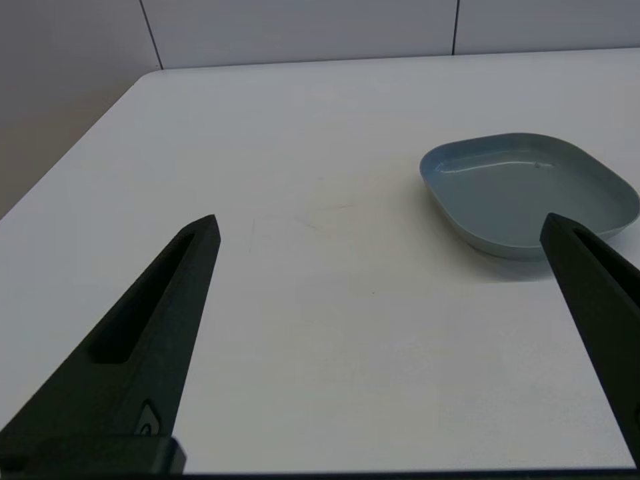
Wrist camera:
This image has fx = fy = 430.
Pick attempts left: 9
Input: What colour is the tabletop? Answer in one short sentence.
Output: The tabletop is white.
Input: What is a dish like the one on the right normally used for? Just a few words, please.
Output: Holding or serving food
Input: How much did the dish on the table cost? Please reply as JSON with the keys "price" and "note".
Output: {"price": null, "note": "The photo doesn't show what the dish cost, so I can't tell."}
Input: Tell me the distance between the camera and the dish seen at (615, 200).
Output: 0.284 m
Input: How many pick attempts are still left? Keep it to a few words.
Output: 9 pick attempts left
